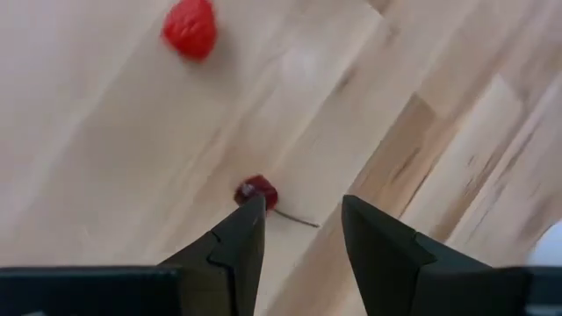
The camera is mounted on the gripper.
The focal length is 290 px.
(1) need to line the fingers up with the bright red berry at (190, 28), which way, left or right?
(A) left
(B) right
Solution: A
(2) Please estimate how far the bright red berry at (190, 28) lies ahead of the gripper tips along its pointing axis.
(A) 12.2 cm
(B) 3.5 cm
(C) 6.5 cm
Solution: B
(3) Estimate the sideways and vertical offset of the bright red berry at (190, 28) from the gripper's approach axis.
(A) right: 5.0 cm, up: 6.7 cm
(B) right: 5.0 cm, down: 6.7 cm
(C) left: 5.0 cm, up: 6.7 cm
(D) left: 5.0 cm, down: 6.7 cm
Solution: C
